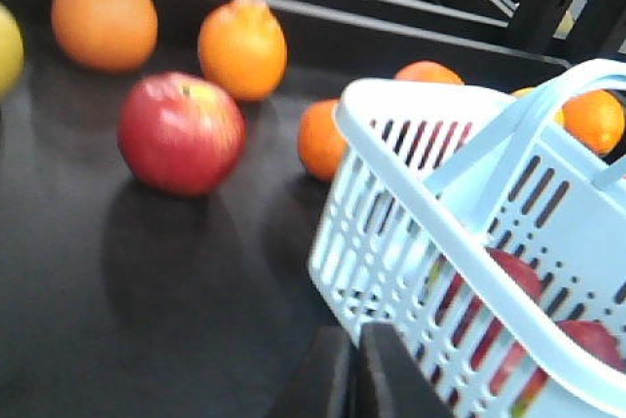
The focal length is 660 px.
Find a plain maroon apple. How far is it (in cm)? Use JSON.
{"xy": [182, 126], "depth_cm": 48.6}
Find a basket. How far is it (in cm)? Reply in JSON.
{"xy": [453, 171], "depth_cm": 35.1}
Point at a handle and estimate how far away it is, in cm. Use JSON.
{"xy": [521, 124], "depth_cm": 31.8}
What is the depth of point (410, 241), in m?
0.384
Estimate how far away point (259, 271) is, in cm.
49.6
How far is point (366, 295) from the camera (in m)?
0.433
